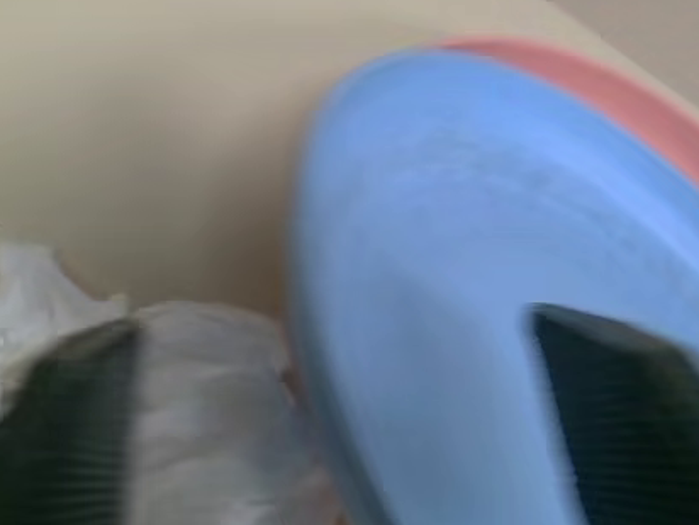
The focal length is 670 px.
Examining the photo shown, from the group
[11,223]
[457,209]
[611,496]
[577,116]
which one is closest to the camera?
[611,496]

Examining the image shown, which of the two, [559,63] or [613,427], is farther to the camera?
[559,63]

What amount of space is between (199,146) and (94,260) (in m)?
0.046

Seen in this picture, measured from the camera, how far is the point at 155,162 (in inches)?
6.51

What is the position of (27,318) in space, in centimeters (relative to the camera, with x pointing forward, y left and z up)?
(12.2, 6.2, -1.1)

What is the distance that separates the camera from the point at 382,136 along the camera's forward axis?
0.571ft

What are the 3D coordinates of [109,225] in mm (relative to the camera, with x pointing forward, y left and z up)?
(150, 55, 9)

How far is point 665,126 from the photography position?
0.250 m

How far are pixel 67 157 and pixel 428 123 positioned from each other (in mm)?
95

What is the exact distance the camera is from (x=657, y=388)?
0.078m

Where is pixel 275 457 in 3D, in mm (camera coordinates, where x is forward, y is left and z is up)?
(109, 12, -32)

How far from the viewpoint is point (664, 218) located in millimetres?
234

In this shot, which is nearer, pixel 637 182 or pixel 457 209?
pixel 457 209

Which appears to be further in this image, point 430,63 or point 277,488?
point 430,63

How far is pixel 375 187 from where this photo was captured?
0.545 feet

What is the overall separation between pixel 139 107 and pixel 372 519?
0.126 m

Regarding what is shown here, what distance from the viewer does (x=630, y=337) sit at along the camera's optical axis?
0.086 meters

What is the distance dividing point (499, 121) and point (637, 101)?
0.229 feet

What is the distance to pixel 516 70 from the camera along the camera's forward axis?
22.0 centimetres

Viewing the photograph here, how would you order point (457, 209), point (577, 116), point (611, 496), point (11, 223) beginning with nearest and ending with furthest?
point (611, 496) < point (11, 223) < point (457, 209) < point (577, 116)

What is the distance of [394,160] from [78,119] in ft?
0.260

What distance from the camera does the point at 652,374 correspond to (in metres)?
0.079

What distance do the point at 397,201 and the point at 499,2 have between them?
17.8 centimetres
